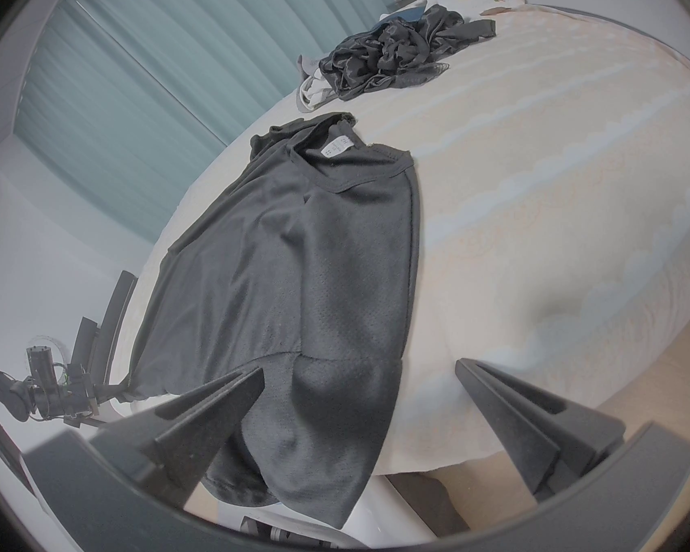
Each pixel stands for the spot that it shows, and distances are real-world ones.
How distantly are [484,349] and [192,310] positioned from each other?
0.972 ft

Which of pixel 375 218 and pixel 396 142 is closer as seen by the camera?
pixel 375 218

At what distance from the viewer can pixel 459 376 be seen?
78 millimetres

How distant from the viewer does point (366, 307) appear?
10.8 cm

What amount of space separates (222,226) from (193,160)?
1789mm

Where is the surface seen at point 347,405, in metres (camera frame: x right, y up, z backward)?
(0.001, -0.062, -0.092)

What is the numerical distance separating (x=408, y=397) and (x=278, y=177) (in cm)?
27.9

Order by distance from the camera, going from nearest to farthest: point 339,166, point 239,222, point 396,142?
point 396,142 → point 339,166 → point 239,222

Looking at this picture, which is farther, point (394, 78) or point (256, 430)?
point (394, 78)

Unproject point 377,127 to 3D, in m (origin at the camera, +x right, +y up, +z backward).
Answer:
(0.035, 0.167, -0.202)

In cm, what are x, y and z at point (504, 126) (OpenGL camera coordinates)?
(12.4, 11.5, -11.3)

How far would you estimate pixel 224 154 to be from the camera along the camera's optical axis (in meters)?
0.930

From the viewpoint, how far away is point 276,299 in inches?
6.04

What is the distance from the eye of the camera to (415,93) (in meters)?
0.200

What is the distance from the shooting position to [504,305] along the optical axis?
7.8 centimetres

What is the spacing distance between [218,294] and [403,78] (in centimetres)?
36.7

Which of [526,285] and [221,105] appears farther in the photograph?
[221,105]

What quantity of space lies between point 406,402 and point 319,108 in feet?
1.685

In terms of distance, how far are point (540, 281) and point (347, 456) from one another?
0.398ft

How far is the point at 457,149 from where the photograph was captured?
0.129 m

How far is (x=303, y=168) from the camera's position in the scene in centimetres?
20.9

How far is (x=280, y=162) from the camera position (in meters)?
0.283

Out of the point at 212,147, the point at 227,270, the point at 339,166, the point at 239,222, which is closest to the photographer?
the point at 339,166
